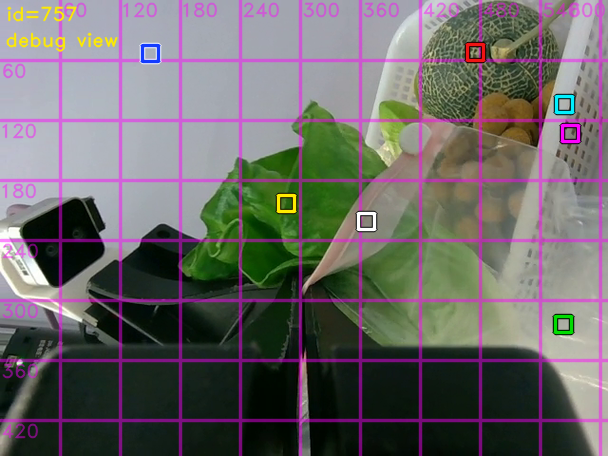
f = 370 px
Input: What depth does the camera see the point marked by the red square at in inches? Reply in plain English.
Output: From the lens, the point marked by the red square is about 12.0 in away.
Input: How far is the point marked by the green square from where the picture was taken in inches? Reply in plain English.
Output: Along the camera's viewing axis, the point marked by the green square is 11.9 in out.
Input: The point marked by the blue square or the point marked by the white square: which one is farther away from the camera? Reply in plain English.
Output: Of the pair the point marked by the blue square and the point marked by the white square, the one farther out is the point marked by the blue square.
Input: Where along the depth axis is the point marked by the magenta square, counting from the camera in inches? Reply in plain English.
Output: From the lens, the point marked by the magenta square is about 9.8 in away.
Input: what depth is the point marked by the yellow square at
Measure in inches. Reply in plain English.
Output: The point marked by the yellow square has a depth from the camera of 5.2 in.
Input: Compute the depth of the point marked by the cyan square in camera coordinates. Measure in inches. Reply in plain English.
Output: The distance from the camera to the point marked by the cyan square comes out to 9.2 in.
